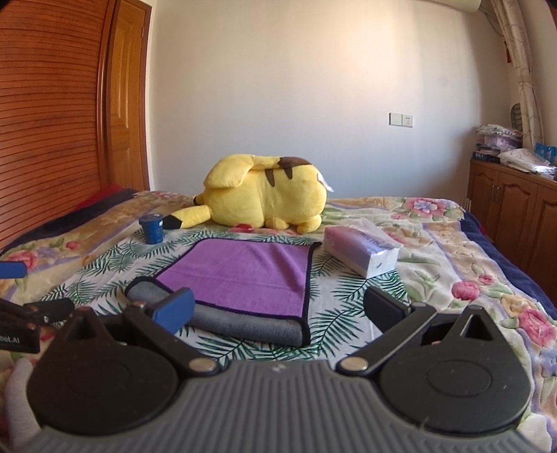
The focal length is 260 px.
From this vantage point, how far off is the point at [353, 277] (m)? Answer in a sentence.
=> The camera sees the point at [353, 277] at a depth of 0.47 meters.
Depth estimate for the point at [421, 132], please. [m] Answer in a sentence.
=> The z-distance from the camera to the point at [421, 132] is 1.46 meters.
i need the depth for the point at [146, 266]
[m] Answer in a sentence.
=> In this image, the depth of the point at [146, 266] is roughly 0.49 meters.
Of the point at [179, 434] and the point at [219, 142], which sits deeper in the scene? Answer in a sentence.
=> Seen from the camera, of the point at [179, 434] and the point at [219, 142] the further one is the point at [219, 142].
